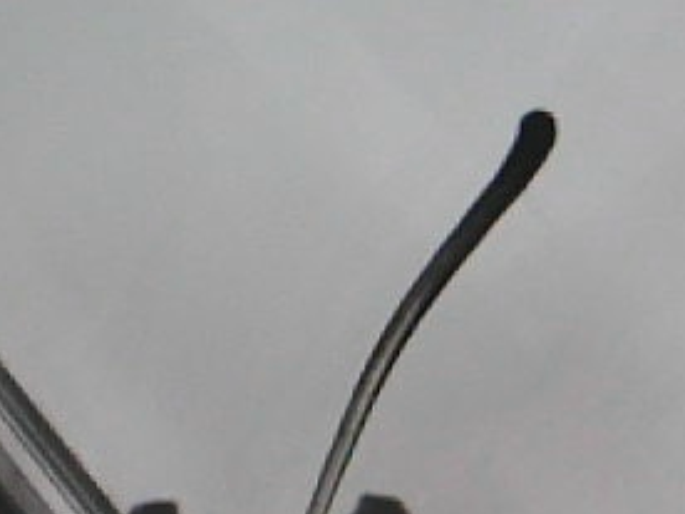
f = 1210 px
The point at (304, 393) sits 27 cm from the camera.
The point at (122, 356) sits 28 cm from the camera.
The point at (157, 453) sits 27 cm from the camera.
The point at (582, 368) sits 26 cm from the camera.
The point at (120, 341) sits 28 cm from the camera.
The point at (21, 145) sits 30 cm from the camera.
